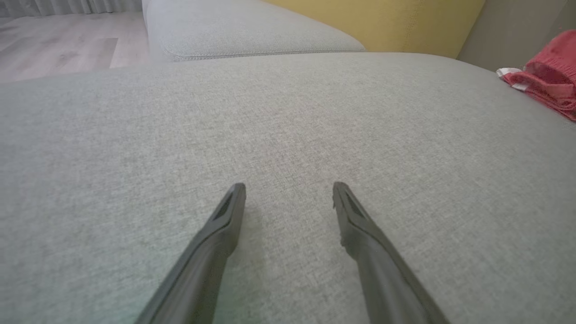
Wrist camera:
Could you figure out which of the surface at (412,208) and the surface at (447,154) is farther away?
surface at (447,154)
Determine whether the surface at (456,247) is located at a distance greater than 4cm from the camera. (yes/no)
yes
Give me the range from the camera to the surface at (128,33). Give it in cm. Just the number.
174.6
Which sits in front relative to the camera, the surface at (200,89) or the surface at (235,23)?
surface at (200,89)
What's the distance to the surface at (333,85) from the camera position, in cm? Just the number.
22.0
